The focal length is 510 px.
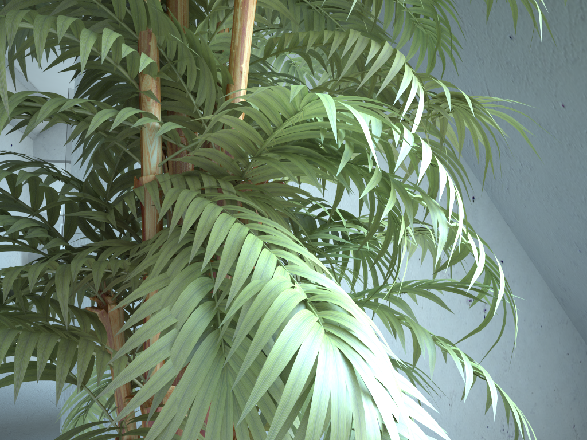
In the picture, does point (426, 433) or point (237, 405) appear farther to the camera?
point (426, 433)

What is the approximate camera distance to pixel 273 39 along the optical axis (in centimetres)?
63

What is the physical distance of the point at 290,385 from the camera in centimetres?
28

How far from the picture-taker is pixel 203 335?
375mm

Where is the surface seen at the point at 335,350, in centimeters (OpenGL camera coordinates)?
(3, -8, -31)

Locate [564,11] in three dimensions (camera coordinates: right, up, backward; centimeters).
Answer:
(62, 47, -116)

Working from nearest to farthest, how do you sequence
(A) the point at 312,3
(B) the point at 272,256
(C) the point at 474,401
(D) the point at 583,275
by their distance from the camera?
(B) the point at 272,256 → (A) the point at 312,3 → (D) the point at 583,275 → (C) the point at 474,401

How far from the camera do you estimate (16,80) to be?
159 cm

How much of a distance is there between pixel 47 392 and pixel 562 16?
5.73 ft

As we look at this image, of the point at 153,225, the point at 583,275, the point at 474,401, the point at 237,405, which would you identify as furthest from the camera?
the point at 474,401

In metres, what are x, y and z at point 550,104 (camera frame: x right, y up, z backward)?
(0.69, 0.31, -1.36)

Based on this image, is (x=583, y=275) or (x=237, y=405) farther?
(x=583, y=275)

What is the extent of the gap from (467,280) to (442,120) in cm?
23

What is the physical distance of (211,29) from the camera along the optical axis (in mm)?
618

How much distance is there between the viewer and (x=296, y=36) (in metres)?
0.65

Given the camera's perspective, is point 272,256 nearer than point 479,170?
Yes

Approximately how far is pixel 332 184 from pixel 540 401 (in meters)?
1.12

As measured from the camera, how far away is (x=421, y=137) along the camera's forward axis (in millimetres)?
1837

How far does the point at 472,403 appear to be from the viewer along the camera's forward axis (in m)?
1.83

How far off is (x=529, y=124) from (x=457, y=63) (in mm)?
293

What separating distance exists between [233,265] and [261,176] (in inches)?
7.2

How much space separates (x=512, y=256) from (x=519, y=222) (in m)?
0.14

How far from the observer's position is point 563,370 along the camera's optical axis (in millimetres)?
1908
